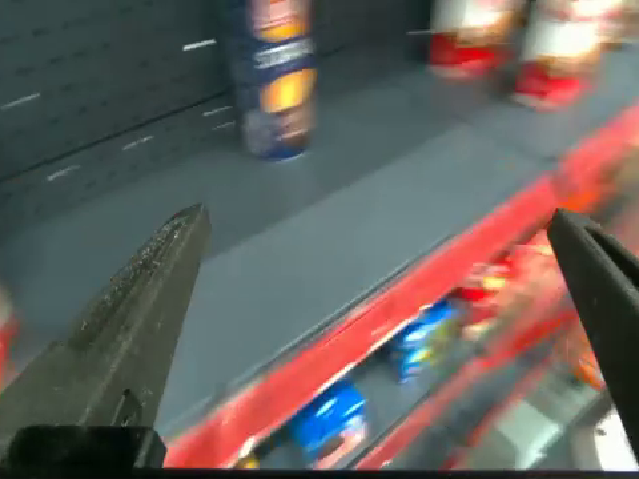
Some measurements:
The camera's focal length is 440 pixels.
the standing can at (274, 80) z distance from camera - 42.5 centimeters
range to the grey shelf board at (317, 240) - 39.8 centimeters
depth at the surface at (368, 172) - 45.9 centimeters
depth at the surface at (384, 169) - 46.2 centimeters
depth reading for the surface at (497, 25) - 57.7 centimeters
viewer distance to the surface at (71, 249) - 39.9 centimeters
